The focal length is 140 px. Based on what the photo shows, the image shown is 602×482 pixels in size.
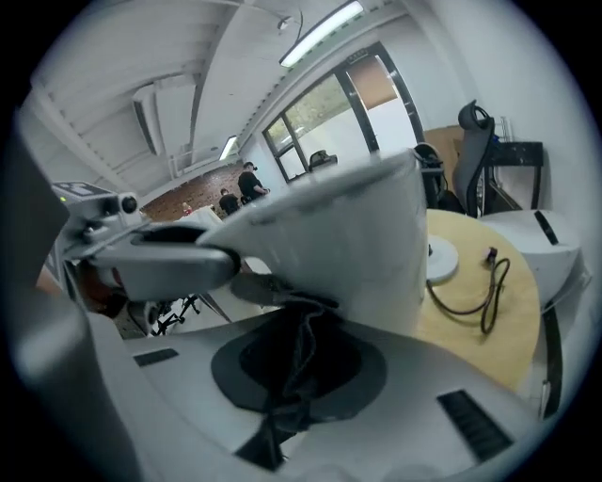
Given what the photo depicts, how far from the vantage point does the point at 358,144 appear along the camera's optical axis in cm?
214.8

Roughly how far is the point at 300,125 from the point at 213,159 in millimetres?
2787

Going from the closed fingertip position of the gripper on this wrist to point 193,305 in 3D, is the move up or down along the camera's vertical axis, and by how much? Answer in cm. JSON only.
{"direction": "down", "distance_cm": 101.3}

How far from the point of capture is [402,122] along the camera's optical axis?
1.50 m

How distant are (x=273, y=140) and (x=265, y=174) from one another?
3.180 ft

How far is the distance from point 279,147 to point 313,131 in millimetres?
1165

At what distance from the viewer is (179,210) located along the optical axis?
10.232 ft

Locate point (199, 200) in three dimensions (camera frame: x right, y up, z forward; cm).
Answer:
(-296.3, 105.1, 347.9)

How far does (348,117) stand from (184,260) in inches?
115.38

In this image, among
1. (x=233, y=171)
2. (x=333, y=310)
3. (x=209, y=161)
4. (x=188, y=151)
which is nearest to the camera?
(x=333, y=310)

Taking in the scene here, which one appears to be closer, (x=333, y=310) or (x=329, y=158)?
(x=333, y=310)

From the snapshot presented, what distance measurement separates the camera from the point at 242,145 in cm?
360.0

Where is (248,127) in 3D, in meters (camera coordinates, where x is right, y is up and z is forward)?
(-1.404, 2.848, 2.991)

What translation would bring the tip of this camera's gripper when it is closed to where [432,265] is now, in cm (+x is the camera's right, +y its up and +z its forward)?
(25.5, 0.0, 10.7)

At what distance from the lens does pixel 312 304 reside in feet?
0.32

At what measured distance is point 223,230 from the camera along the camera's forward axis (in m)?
0.08

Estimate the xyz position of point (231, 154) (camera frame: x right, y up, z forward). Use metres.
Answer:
(-2.311, 2.687, 3.936)

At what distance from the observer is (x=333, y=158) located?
1.68 meters

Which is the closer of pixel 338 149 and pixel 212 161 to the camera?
pixel 338 149

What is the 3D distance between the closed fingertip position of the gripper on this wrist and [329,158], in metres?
1.88

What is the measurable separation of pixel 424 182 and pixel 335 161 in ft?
4.46

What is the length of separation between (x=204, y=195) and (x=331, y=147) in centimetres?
363.5

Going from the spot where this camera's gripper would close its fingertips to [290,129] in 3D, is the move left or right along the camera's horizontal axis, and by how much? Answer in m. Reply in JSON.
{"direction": "left", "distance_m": 0.288}

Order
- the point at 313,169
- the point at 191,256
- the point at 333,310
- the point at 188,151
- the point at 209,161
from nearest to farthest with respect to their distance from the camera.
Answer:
the point at 191,256 < the point at 333,310 < the point at 313,169 < the point at 188,151 < the point at 209,161

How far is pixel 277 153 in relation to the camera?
3.46m

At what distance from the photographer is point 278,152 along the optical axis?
3.43 m

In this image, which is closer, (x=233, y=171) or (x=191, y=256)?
(x=191, y=256)
